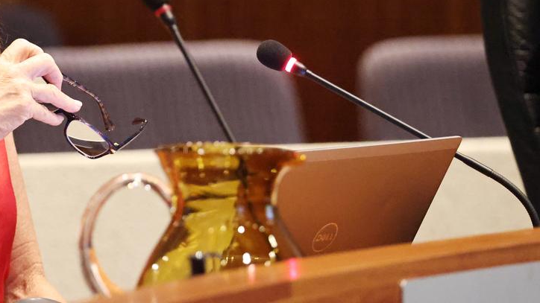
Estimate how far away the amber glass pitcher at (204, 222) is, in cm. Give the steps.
Edges: (87, 202), (301, 159)
True size ≈ 17.4 cm
Size in pixels = sqrt((301 - 87)^2 + (202 - 159)^2) = 218 px
Focal length ≈ 5570 px
Depth = focal length * true size / size in pixels = 5570 * 17.4 / 218 = 444.6 cm
